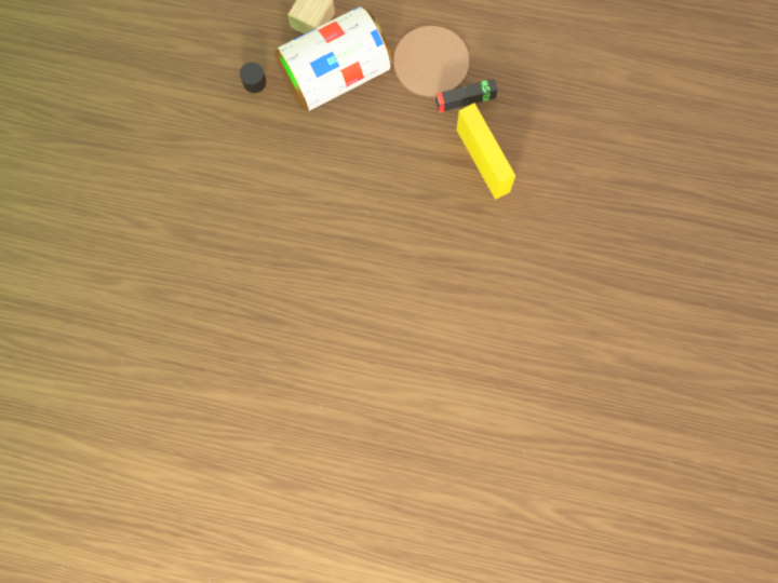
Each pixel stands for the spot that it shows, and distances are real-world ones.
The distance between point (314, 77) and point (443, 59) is 0.160 m.
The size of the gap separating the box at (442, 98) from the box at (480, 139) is 0.021 m.
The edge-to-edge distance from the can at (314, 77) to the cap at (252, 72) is 0.017 m.
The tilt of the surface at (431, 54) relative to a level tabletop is 0°.
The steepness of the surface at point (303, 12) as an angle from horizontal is 0°.
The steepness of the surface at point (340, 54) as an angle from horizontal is 24°.
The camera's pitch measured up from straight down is 13°.
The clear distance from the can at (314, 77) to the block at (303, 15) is 0.009 m.
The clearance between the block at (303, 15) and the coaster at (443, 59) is 0.083 m.
